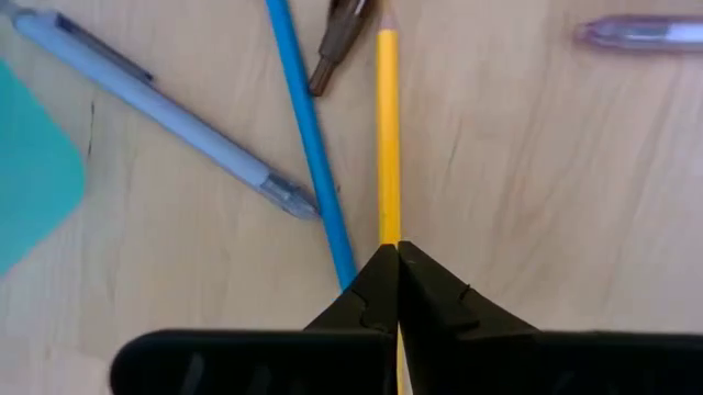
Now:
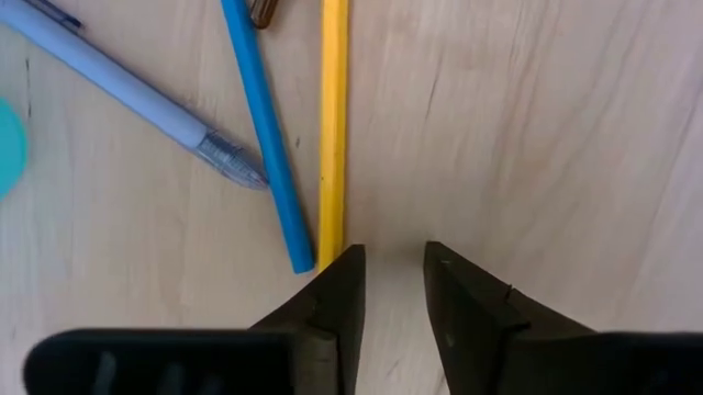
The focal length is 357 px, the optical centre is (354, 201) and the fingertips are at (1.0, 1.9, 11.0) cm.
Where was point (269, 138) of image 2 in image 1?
[323, 180]
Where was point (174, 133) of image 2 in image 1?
[239, 173]
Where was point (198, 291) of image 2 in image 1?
[241, 312]
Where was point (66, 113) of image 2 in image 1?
[127, 151]
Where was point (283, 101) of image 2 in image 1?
[331, 153]
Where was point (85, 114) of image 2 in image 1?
[146, 153]
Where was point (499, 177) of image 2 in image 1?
[502, 226]
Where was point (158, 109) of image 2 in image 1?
[225, 153]
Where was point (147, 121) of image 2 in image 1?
[213, 162]
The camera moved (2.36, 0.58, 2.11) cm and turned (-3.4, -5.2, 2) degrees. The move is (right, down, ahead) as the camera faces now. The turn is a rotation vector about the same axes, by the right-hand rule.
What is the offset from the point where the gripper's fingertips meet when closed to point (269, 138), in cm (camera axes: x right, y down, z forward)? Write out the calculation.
In image 1: (323, 180)
Lens distortion: small
Without the rotation = (323, 180) rotated by (3.4, 5.2, -2) degrees = (354, 159)
Parallax in x = 354 - 269 = 85 px
Pixels from centre = 354 - 354 = 0 px
Depth = (focal length * move right - pixels from centre * move ahead) / parallax = (357 * 2.36 - 0 * 2.11) / 85 = (842.52 - 0) / 85 = 842.52 / 85 = 9.9 cm
Right of the camera = (x - centre x) * depth / focal length = (269 - 354) * 9.9 / 357 = -2.4 cm
Down from the camera = (y - centre y) * depth / focal length = (138 - 201) * 9.9 / 357 = -1.7 cm
From the fingertips = (right, down, depth) - fingertips = (-2.4, -1.7, 9.9) - (1.0, 1.9, 11.0) = (-3.4, -3.6, -1.1) cm
Would closing now pinch that exact spot? no
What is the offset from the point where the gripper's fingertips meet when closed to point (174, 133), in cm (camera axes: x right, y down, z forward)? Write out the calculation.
In image 1: (239, 173)
Lens distortion: small
Without the rotation = (239, 173) rotated by (3.4, 5.2, -2) degrees = (272, 156)
Parallax in x = 272 - 174 = 98 px
Pixels from centre = 272 - 354 = -82 px
Depth = (focal length * move right - pixels from centre * move ahead) / parallax = (357 * 2.36 - (-82) * 2.11) / 98 = (842.52 - (-173.02)) / 98 = 1015.54 / 98 = 10.4 cm
Right of the camera = (x - centre x) * depth / focal length = (174 - 354) * 10.4 / 357 = -5.2 cm
Down from the camera = (y - centre y) * depth / focal length = (133 - 201) * 10.4 / 357 = -2.0 cm
From the fingertips = (right, down, depth) - fingertips = (-5.2, -2.0, 10.4) - (1.0, 1.9, 11.0) = (-6.2, -3.9, -0.6) cm
Would closing now pinch that exact spot? no
